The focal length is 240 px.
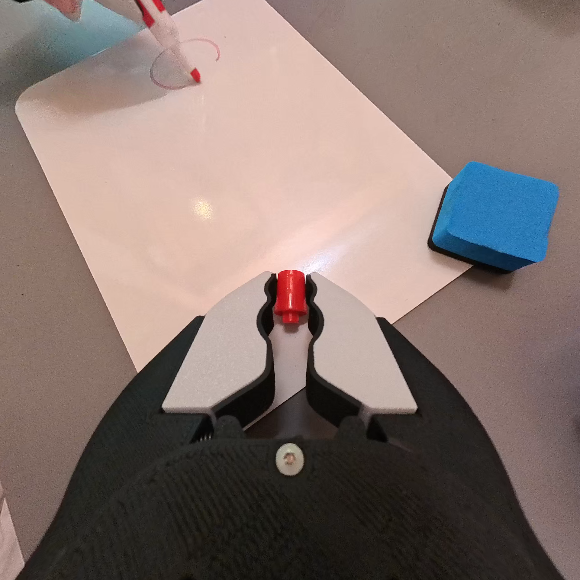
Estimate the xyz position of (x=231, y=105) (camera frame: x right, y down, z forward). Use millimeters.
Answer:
(-45, -143, 189)

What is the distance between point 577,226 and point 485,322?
0.09m

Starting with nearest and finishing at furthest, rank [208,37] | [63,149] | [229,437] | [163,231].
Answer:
[229,437] < [163,231] < [63,149] < [208,37]

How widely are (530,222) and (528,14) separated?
21.0cm

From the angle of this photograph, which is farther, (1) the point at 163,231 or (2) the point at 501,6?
(2) the point at 501,6

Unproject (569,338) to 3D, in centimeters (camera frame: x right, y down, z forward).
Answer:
(15.3, 2.6, 13.3)

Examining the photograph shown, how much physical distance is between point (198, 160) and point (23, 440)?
200mm

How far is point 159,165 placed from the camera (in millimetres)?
178

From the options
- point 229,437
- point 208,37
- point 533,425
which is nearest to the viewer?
point 229,437

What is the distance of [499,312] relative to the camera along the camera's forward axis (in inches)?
5.47

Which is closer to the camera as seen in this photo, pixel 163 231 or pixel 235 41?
pixel 163 231

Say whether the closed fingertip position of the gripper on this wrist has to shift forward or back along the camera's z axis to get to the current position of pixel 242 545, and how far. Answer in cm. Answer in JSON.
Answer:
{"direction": "back", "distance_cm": 10.5}

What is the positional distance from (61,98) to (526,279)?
36.5cm

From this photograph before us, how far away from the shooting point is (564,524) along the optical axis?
0.371 ft

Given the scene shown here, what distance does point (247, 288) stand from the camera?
0.11m

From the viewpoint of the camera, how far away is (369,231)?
0.15m

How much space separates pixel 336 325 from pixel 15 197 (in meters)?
0.25

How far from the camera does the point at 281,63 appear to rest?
19.7 centimetres

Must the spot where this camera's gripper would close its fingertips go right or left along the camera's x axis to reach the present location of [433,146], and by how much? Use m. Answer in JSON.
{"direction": "right", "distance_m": 0.100}

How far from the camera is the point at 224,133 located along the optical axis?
182 mm

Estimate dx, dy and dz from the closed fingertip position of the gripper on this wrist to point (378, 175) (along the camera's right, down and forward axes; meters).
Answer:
(0.060, -0.071, 0.021)

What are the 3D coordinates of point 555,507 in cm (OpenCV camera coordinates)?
(12.5, 10.3, 11.5)

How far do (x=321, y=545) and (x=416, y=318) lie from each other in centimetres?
12.5

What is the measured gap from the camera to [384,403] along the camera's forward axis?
2.54 inches

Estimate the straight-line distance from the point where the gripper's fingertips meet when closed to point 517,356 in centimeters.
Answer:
13.1

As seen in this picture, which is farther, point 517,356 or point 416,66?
point 416,66

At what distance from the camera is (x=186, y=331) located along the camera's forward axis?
0.287 ft
